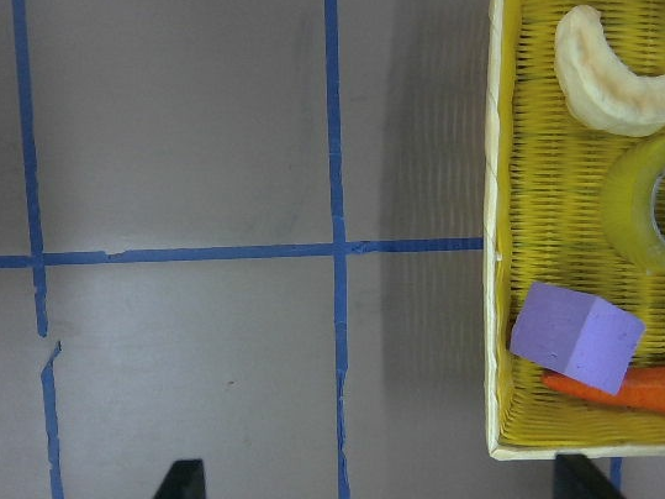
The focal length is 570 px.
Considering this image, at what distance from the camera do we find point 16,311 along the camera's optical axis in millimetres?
467

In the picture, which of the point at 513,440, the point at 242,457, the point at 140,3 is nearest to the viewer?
the point at 513,440

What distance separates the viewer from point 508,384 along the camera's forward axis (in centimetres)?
44.4

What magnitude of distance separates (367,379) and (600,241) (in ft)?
0.732

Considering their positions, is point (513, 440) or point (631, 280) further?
point (631, 280)

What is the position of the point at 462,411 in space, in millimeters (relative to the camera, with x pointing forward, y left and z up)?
(484, -110, -138)

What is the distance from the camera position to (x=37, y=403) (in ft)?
1.557

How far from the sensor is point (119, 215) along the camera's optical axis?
1.516 feet

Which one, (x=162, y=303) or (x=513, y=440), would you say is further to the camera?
(x=162, y=303)

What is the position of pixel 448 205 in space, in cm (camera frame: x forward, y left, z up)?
(46.8, -9.5, 3.6)

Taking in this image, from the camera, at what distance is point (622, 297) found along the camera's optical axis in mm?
473

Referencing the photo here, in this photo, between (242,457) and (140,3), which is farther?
(242,457)

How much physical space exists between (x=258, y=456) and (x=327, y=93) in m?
0.306

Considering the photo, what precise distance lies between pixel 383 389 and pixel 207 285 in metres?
0.170

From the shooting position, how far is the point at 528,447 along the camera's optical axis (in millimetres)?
411

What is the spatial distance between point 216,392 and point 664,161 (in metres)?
0.389

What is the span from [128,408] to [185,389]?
0.165ft

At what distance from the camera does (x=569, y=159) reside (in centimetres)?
46.2

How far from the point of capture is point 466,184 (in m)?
0.467

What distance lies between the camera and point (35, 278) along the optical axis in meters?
0.465

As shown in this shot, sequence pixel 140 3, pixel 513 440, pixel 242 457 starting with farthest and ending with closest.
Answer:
pixel 242 457, pixel 140 3, pixel 513 440

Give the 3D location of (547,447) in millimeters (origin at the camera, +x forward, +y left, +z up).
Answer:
(412, -156, -144)

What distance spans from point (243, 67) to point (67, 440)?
1.120 ft
